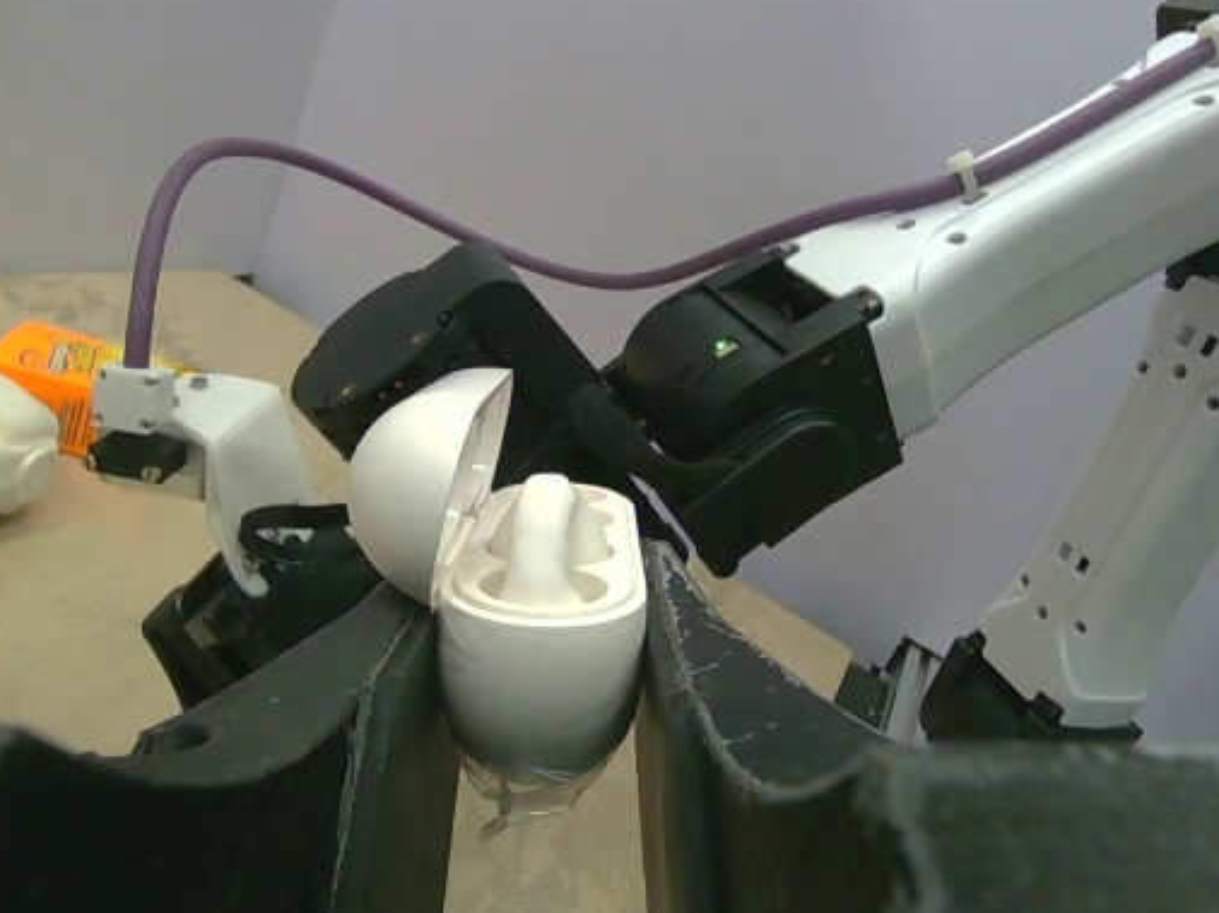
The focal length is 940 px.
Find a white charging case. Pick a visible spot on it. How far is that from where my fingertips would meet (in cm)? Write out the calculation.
Where the fingertips would meet: pixel (551, 570), depth ~ 14.8 cm
White charging case: pixel (531, 576), depth ~ 10.2 cm
Forward = object depth - fingertip depth = 10.2 - 14.8 = -4.6 cm
Right of the fingertips ~ 0.0 cm
Down from the fingertips ~ -0.7 cm
Straight-line distance = sqrt(forward**2 + right**2 + down**2) = sqrt((-4.6)**2 + 0.0**2 + (-0.7)**2) = 4.7 cm
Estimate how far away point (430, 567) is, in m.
0.102
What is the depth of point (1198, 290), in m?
0.369
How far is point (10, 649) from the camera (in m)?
0.409
